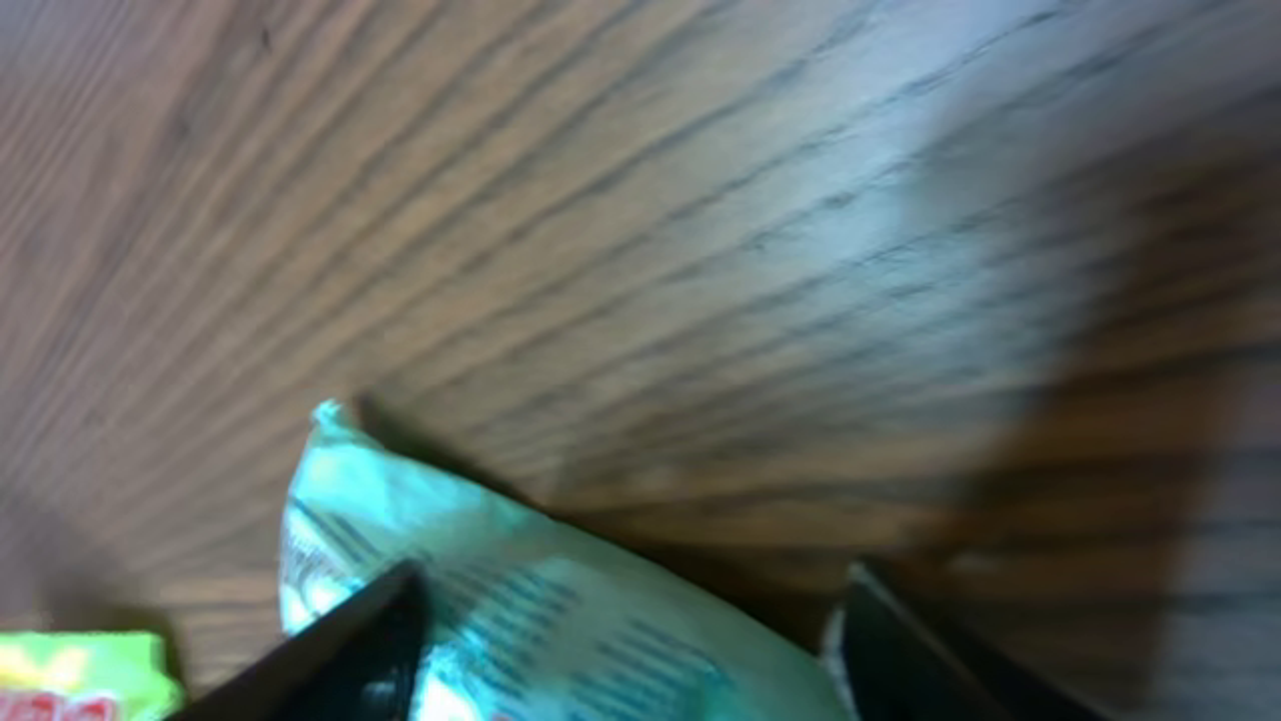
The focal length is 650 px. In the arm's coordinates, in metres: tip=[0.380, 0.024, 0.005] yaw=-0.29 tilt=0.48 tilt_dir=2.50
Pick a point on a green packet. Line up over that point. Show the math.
Green packet: at (77, 677)
Where the gripper would land: (680, 538)
Gap right in the image ≈ -0.216 m
Gap up in the image ≈ -0.107 m
Image right, in the arm's axes = (cos(yaw), sin(yaw)) = (cos(-0.29), sin(-0.29)) = (0.958, -0.286)
Image up, in the arm's axes = (-sin(yaw), cos(yaw)) = (0.286, 0.958)
Move = gap right · image right + gap up · image up = -0.216 · (0.958, -0.286) + (-0.107) · (0.286, 0.958) = (-0.238, -0.041) m
Goal = tip + move = (0.380, 0.024) + (-0.238, -0.041) = (0.142, -0.017) m
Distance to move = √((-0.238)² + (-0.041)²) = 0.242 m
Lined up before the move (within 0.02 m)? 0.242 ≥ 0.02, so no
